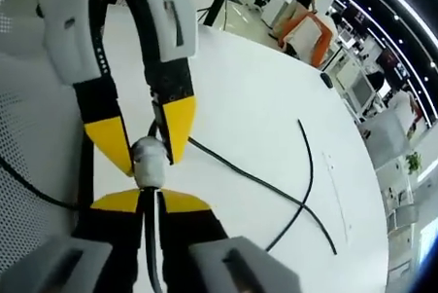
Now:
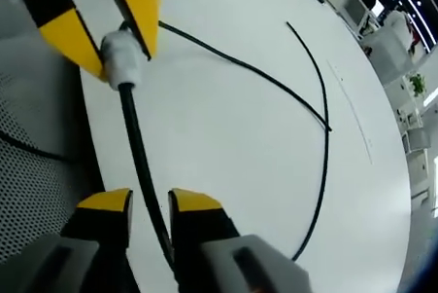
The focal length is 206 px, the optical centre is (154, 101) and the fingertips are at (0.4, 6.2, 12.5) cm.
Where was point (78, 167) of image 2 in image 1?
[74, 214]
